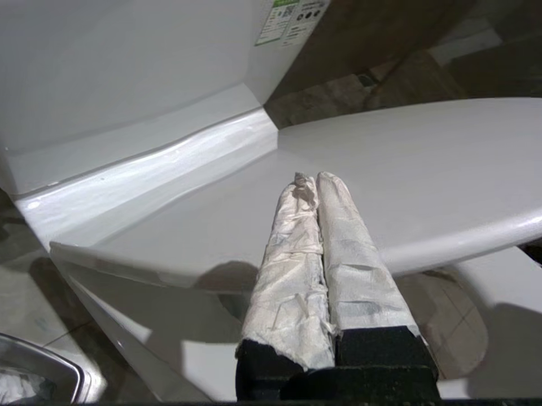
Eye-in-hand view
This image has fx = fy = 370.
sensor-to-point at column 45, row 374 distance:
0.52 meters.
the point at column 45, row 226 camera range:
0.45 meters.
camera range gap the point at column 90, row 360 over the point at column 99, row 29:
0.48 meters.
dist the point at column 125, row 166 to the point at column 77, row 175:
0.06 meters.
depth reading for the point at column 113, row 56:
0.34 meters.
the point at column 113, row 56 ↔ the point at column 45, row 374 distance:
0.45 meters.
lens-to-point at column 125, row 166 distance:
0.52 meters.
